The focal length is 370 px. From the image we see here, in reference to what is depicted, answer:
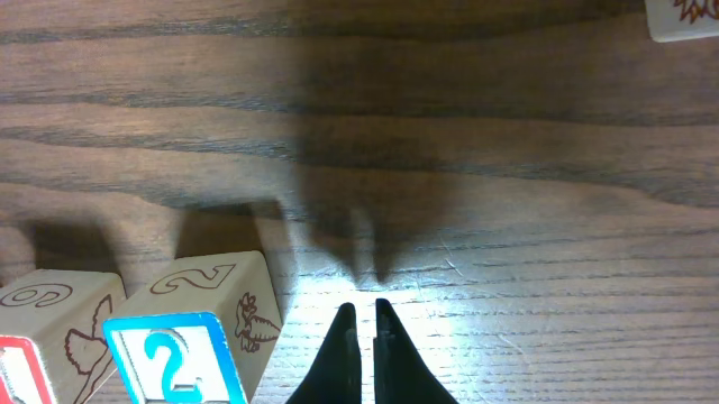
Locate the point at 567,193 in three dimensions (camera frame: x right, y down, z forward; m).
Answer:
(0.055, -0.002, 0.093)

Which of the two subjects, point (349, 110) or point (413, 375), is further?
point (349, 110)

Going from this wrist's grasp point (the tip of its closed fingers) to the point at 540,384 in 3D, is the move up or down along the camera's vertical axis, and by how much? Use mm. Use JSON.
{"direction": "down", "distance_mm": 22}

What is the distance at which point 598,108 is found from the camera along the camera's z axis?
0.087 metres

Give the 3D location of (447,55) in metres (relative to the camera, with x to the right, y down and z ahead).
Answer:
(0.022, -0.034, 0.086)

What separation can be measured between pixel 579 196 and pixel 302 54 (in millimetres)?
79

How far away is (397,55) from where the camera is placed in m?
0.087

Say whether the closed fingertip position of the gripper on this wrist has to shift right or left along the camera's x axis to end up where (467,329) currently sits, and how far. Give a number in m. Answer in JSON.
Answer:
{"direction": "right", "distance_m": 0.034}

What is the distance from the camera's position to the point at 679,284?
0.322 feet

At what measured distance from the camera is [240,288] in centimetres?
9.2

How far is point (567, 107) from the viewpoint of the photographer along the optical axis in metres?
0.087

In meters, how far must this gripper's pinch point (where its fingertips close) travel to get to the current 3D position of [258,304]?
0.028

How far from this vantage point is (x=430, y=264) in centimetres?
10.3

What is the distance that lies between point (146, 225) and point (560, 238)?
0.385ft

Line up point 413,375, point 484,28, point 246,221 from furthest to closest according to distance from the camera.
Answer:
point 246,221
point 484,28
point 413,375

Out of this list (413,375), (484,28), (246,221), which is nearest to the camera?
(413,375)

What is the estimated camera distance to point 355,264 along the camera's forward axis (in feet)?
0.345

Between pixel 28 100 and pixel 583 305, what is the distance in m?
0.165

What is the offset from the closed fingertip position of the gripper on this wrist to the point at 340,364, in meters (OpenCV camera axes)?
(-0.002, -0.005, -0.030)

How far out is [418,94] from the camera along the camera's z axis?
0.090 meters

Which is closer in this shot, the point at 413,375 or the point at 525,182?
the point at 413,375

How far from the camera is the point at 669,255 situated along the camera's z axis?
9.6 cm

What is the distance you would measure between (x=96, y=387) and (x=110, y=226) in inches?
1.84

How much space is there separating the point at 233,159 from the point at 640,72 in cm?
10.2

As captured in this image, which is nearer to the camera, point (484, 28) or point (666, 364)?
point (484, 28)

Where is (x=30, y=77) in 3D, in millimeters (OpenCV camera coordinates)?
(-87, -33, 97)

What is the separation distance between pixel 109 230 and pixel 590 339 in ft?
0.481
